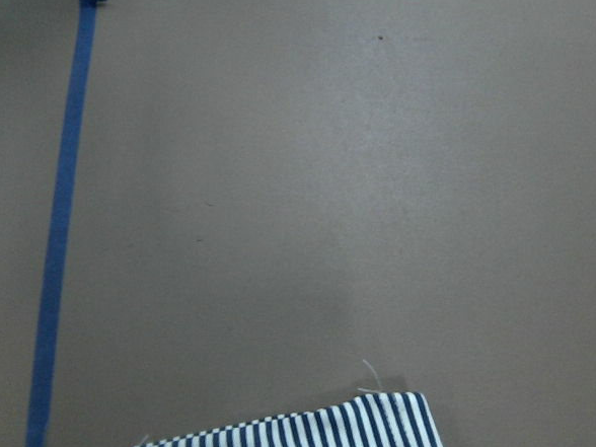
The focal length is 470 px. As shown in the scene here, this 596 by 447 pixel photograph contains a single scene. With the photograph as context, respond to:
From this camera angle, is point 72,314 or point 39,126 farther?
point 39,126

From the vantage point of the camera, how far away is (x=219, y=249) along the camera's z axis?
258 millimetres

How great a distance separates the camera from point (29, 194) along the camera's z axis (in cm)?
25.9

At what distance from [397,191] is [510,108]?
0.320ft

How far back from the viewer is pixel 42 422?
225mm

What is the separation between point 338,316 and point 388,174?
9.0 cm

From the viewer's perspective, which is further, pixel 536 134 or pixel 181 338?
pixel 536 134

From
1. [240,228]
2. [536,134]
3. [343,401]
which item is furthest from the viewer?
[536,134]

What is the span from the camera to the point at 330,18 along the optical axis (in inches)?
12.21

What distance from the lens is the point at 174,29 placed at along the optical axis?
29.8 centimetres

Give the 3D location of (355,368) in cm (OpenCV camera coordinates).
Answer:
(3.0, 7.6, 24.4)

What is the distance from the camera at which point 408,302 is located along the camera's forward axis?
0.256 metres

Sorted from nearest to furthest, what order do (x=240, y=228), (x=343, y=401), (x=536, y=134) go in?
(x=343, y=401) → (x=240, y=228) → (x=536, y=134)

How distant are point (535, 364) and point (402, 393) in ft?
0.259

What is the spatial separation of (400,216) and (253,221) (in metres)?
0.085

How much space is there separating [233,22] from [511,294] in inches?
9.37

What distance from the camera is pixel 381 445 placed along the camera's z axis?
0.224 metres

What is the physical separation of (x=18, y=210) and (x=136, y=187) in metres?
0.062

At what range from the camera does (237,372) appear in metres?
0.239

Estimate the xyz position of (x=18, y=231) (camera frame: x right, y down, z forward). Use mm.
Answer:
(-149, 4, 253)

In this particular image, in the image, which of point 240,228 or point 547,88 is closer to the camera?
point 240,228

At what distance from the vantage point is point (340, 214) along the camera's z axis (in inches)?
10.60

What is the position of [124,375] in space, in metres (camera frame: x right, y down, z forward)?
(-0.086, 0.076, 0.235)
